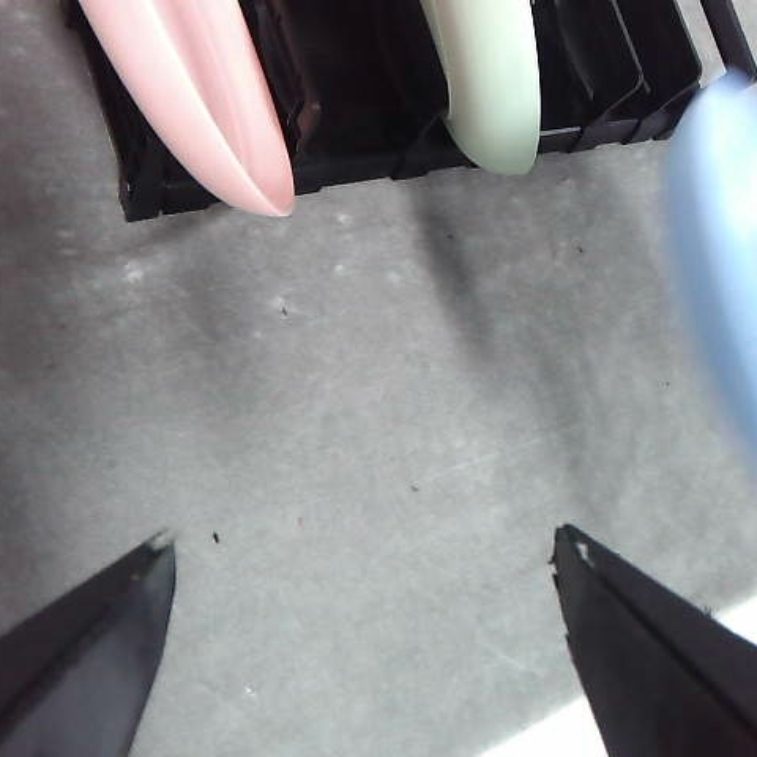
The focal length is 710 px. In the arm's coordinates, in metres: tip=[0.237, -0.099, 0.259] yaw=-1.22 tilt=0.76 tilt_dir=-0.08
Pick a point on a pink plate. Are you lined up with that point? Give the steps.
Pink plate: pixel (185, 59)
Spot straight below the gripper: (181, 591)
Offset right in the picture: about -0.032 m
Offset up in the picture: about 0.160 m
Picture right, in the arm's axes = (cos(yaw), sin(yaw)) = (cos(-1.22), sin(-1.22)) = (0.344, -0.939)
Picture up, in the arm's axes = (-sin(yaw), cos(yaw)) = (0.939, 0.344)
Move = offset right * picture right + offset up * picture up = -0.032 * (0.344, -0.939) + 0.160 * (0.939, 0.344) = (0.139, 0.085) m
Goal = tip + move = (0.237, -0.099) + (0.139, 0.085) = (0.376, -0.014) m
Distance to move = sqrt(0.139^2 + 0.085^2) = 0.163 m
Lined up (within 0.02 m)? 0.163 >= 0.02, so no
